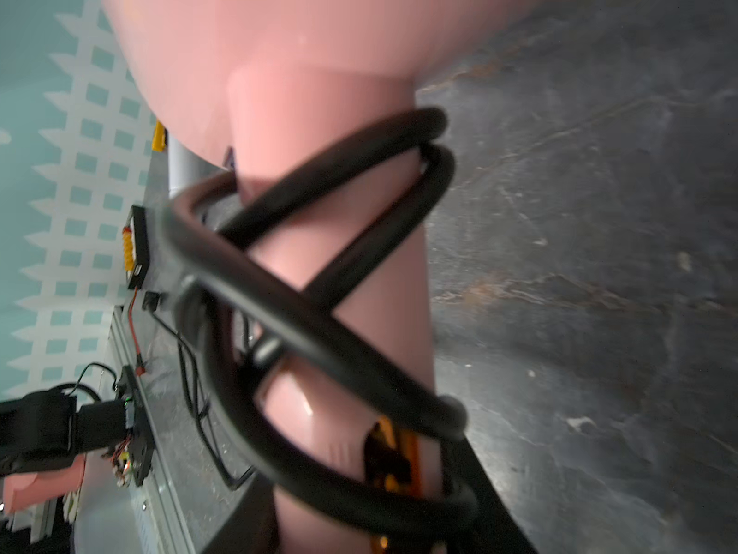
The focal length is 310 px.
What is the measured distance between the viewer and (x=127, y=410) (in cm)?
46.2

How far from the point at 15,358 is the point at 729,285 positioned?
954mm

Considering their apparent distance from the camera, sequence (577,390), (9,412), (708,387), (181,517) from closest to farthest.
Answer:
(708,387) < (577,390) < (181,517) < (9,412)

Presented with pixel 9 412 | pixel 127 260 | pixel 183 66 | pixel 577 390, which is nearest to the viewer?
pixel 183 66

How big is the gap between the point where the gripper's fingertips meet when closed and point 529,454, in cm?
7.1

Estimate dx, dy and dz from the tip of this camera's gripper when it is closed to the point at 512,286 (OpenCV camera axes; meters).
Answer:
(0.062, -0.045, 0.036)

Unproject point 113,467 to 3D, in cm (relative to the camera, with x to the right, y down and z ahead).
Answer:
(-41.7, 28.9, 50.4)

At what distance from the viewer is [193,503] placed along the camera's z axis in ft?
1.061

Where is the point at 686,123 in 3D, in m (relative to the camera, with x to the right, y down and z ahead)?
(0.102, -0.046, 0.101)

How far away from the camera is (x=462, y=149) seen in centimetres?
15.2

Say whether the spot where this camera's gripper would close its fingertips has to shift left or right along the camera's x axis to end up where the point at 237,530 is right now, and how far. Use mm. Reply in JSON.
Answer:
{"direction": "left", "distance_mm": 25}

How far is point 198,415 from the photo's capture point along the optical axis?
32.6cm

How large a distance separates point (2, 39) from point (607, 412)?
0.846 meters

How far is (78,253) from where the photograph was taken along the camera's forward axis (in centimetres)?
60.9

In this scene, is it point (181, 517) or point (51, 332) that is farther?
point (51, 332)

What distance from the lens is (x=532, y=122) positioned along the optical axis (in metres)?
0.131

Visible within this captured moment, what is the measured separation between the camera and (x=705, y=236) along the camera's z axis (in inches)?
3.80

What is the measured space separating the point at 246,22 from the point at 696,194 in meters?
0.133

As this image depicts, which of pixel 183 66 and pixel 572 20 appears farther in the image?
pixel 572 20

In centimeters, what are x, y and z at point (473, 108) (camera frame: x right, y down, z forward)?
(5.1, -7.6, 14.9)

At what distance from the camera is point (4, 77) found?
47.8 cm

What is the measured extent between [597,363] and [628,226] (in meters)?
0.046

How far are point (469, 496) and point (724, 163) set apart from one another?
0.118m

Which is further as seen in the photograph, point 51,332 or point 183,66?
point 51,332

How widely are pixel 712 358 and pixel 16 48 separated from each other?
33.63 inches

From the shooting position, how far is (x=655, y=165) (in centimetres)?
10.5

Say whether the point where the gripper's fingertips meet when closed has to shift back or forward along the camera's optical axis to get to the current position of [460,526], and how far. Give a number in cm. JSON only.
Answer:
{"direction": "back", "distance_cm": 3.8}
